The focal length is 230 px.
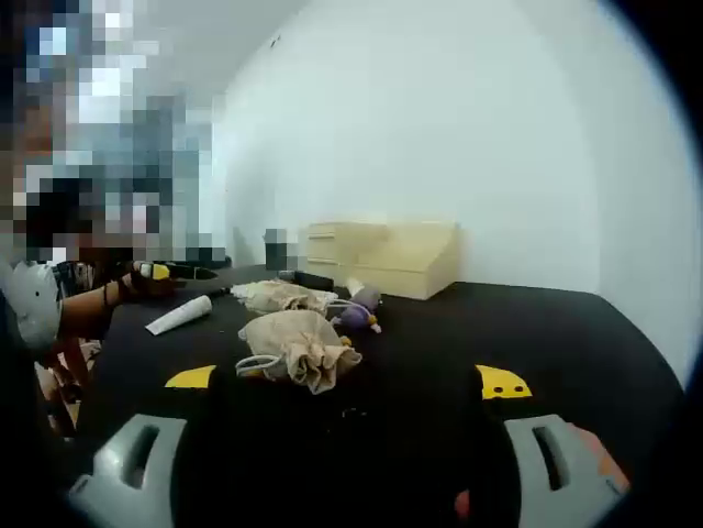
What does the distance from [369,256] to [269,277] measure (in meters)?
0.305

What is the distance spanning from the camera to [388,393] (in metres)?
0.149

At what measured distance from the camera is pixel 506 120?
402mm

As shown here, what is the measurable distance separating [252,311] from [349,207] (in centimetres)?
52.6

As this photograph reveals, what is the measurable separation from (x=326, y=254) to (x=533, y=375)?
47.7 centimetres

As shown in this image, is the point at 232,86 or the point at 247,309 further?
the point at 232,86

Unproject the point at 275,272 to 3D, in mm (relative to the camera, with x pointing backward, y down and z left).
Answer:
(-755, 30, 250)

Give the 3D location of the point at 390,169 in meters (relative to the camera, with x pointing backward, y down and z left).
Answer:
(-0.655, -0.282, -0.124)

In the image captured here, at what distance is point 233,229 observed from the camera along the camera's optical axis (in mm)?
1430

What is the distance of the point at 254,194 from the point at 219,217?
65.7 cm

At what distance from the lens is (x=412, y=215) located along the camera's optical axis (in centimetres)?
62.6

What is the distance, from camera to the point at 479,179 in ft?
1.601

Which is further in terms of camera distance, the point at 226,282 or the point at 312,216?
the point at 312,216

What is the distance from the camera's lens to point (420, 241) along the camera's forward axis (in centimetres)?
53.5

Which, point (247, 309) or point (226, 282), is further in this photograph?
point (226, 282)

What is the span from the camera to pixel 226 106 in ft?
5.149

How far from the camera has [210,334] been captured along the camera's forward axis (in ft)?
0.790

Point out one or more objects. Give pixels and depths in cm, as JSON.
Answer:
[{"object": "white tube", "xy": [179, 315], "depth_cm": 26.2}, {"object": "dark bottle", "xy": [314, 281], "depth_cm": 44.8}, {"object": "purple bottle", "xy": [357, 315], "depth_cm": 27.1}, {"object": "cloth pouch", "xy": [297, 343], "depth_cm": 14.0}]
